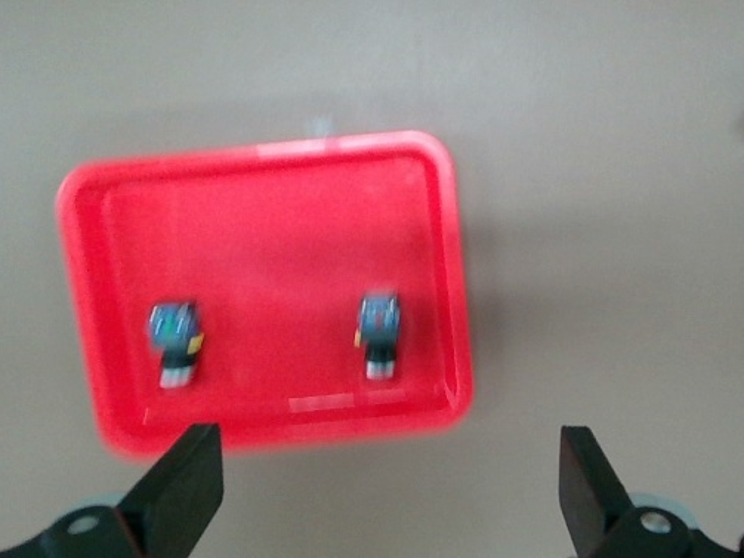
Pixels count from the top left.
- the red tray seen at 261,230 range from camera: 51 centimetres
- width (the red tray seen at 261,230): 33 centimetres
